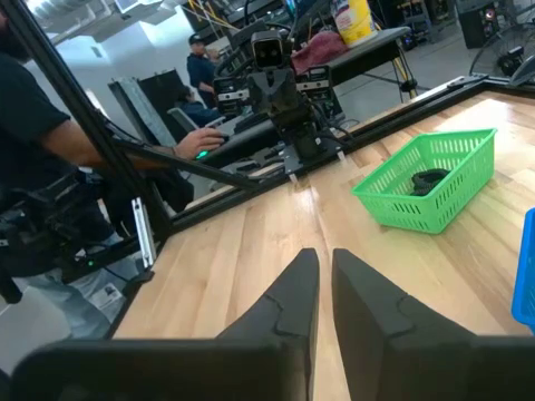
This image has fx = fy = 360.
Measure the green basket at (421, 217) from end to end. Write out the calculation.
Real size ≈ 17.1 cm
Endpoints: (381, 223), (492, 129)
Size in pixels = √((492 - 381)² + (223 - 129)²) = 145 px
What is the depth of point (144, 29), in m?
4.894
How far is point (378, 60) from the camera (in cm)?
101.0
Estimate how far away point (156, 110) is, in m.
5.382
